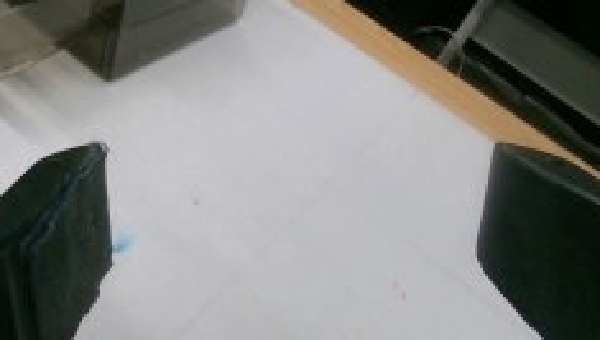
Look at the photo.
Of pixel 565,29 and pixel 412,3, the shallower in depth is pixel 565,29.
Pixel 312,213 sits 1.0 feet from the camera.
Taking depth into account, pixel 585,134 and pixel 425,305 are 5.4 feet apart.
The camera sees pixel 483,52 at a depth of 5.7 feet.
From the lens, pixel 585,134 is about 5.6 feet away.
